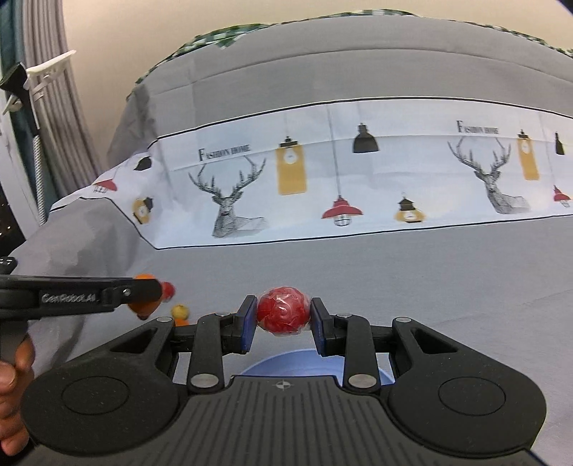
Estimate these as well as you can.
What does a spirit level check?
It checks whether a surface is level or upright.
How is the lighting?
Bright and fairly even
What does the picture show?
A black gripper holds a round red object above a blue-rimmed dish on a grey fabric surface, with a white band printed with deer and lamps behind it.
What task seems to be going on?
A gripper seems to be moving a round red object over a blue-rimmed plate or bowl.
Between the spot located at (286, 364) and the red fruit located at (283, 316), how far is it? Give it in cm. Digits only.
17.5
